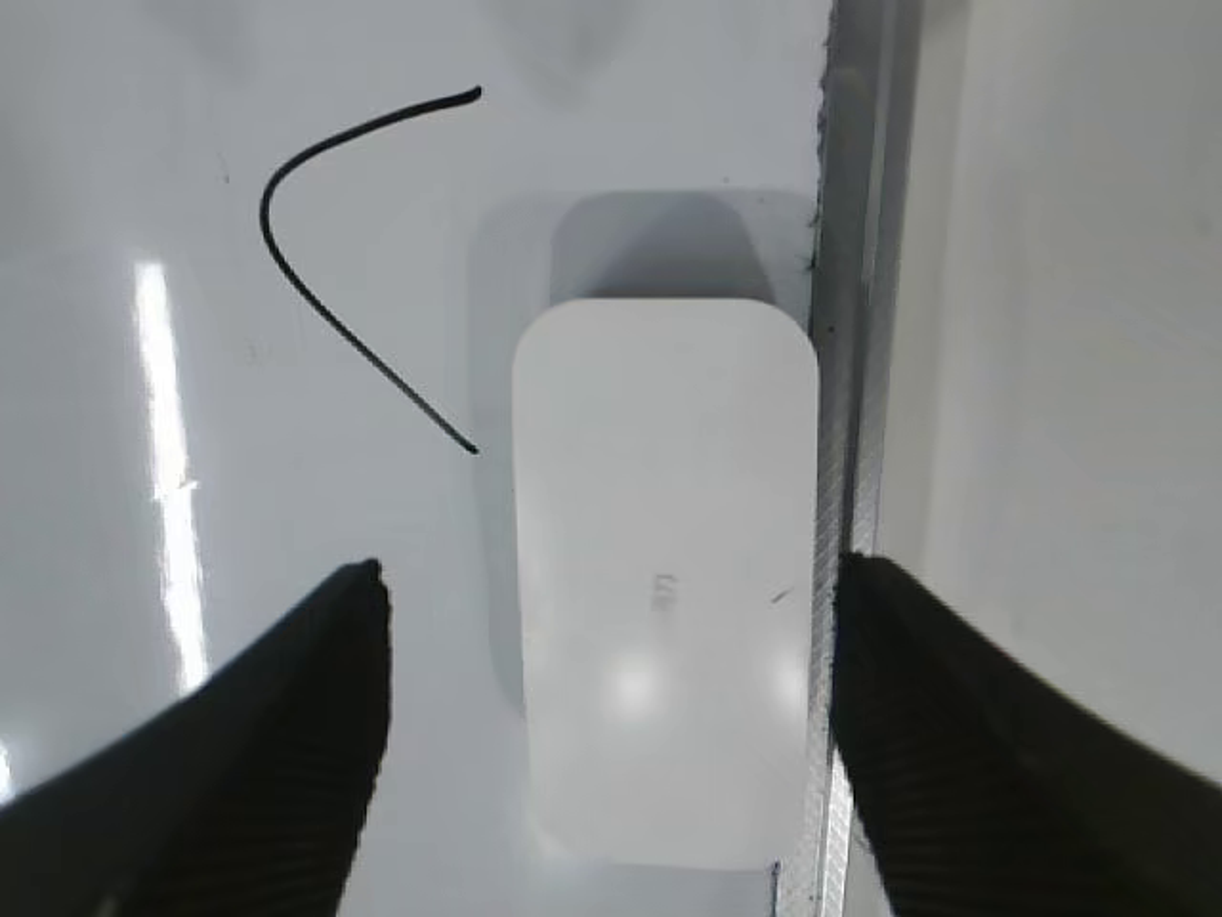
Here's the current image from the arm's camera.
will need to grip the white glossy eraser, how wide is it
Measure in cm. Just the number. 6.0
